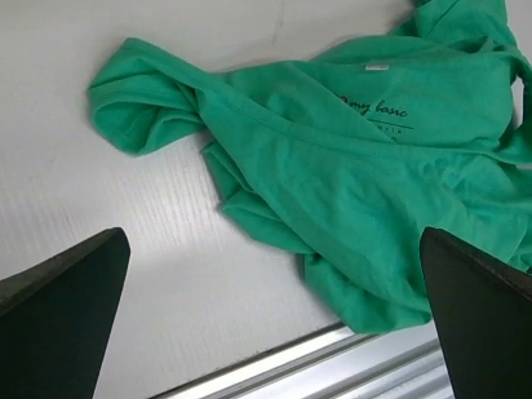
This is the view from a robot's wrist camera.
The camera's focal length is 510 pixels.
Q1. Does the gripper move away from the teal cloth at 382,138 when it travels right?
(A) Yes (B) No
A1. B

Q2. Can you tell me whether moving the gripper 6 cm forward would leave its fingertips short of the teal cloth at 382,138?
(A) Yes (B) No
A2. A

